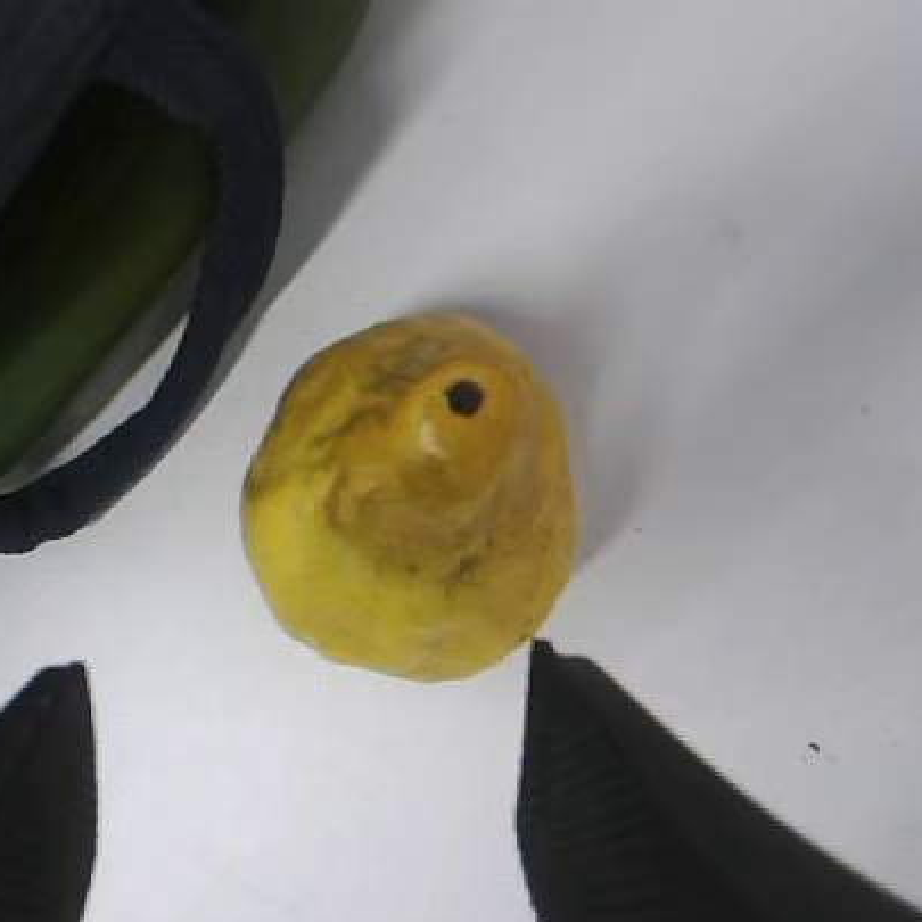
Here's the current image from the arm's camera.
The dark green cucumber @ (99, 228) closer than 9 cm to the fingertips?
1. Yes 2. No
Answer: 2. No
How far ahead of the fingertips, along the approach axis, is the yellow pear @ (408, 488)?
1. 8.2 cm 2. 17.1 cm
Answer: 1. 8.2 cm
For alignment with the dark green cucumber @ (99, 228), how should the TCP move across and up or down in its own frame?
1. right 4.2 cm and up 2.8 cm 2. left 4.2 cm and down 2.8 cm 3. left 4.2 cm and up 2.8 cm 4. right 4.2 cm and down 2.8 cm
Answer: 3. left 4.2 cm and up 2.8 cm
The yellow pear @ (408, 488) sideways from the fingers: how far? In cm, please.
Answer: Right 1.9 cm
